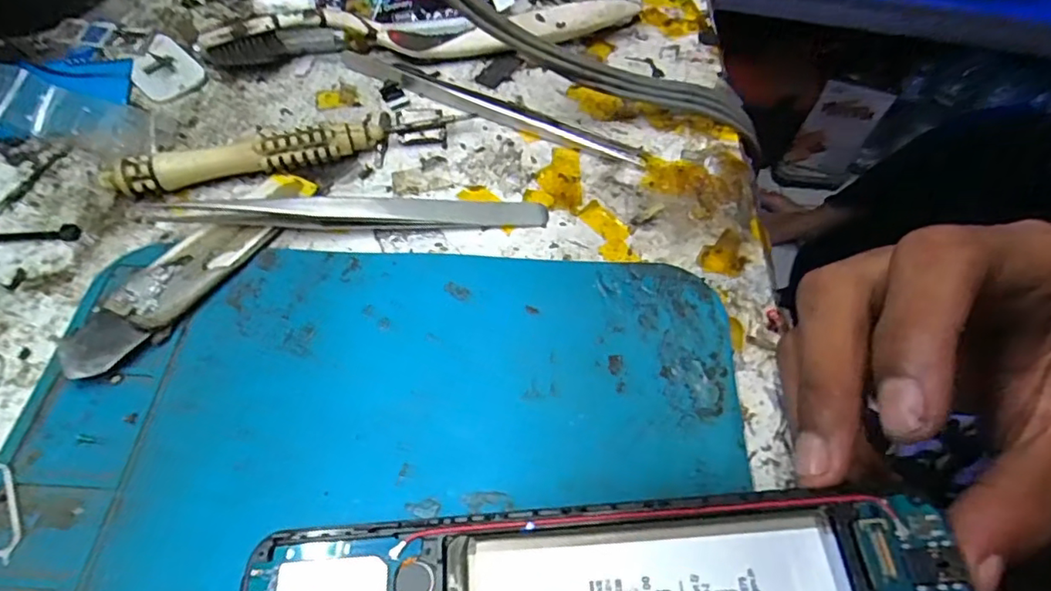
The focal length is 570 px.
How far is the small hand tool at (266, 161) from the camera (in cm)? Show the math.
Opposite edges: (101, 182), (475, 115)
Physical size across the view ≈ 13.7 cm
Size in the image = √((475 - 101)² + (182 - 115)²) = 380 px
Distance = focal length × physical size / size in the image = 570 × 13.7 / 380 = 20.6 cm
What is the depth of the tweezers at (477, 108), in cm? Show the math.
Opposite edges: (340, 54), (646, 164)
Physical size across the view ≈ 12.9 cm
Size in the image = √((646 - 340)² + (164 - 54)²) = 325 px
Distance = focal length × physical size / size in the image = 570 × 12.9 / 325 = 22.6 cm
